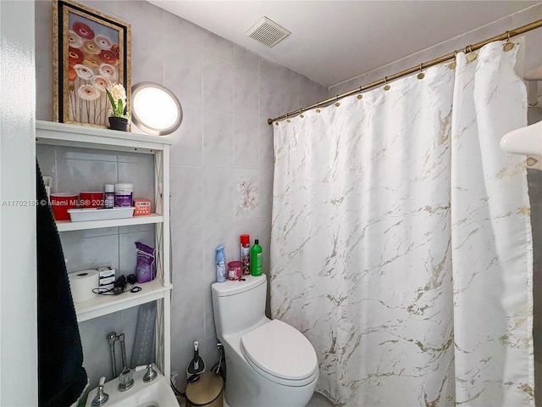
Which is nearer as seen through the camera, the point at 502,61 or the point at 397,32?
the point at 502,61

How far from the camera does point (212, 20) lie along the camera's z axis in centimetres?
134

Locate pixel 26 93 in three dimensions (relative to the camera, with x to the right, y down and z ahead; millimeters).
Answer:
(-415, -186, 402)

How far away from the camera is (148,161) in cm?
121

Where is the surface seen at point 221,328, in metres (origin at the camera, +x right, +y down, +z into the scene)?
(-0.29, 0.73, 1.39)

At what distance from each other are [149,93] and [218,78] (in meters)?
0.45

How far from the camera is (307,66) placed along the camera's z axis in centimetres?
182

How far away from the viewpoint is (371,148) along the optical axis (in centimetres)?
121

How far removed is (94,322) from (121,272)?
234mm

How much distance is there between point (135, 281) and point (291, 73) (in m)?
1.79

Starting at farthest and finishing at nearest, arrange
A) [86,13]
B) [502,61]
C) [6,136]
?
[86,13], [502,61], [6,136]

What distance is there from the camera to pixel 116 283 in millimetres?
1062

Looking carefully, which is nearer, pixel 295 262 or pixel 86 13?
pixel 86 13

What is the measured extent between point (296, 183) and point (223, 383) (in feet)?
4.34

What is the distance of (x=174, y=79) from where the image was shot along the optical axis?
4.25 ft

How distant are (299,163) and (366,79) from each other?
0.99 m

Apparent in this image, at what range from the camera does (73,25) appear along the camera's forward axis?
39.4 inches

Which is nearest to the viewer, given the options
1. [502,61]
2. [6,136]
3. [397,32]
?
[6,136]

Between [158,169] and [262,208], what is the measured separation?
80 cm

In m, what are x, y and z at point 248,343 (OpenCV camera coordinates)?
(-0.12, 0.76, 1.29)

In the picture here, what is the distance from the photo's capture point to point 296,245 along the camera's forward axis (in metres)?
1.60

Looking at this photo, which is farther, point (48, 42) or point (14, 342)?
point (48, 42)

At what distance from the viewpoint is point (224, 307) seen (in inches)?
54.6
